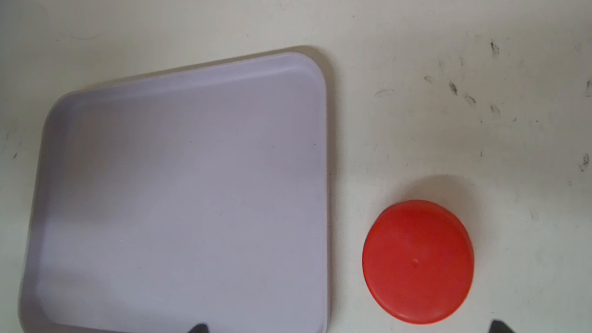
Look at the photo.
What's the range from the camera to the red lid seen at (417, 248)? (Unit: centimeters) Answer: Approximately 17.7 centimeters.
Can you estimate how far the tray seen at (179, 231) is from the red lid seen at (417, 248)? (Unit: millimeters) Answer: Just about 201 millimeters.
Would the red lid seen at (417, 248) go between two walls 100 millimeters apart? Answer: yes
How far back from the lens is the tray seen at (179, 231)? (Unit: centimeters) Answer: That's 25.5 centimeters.
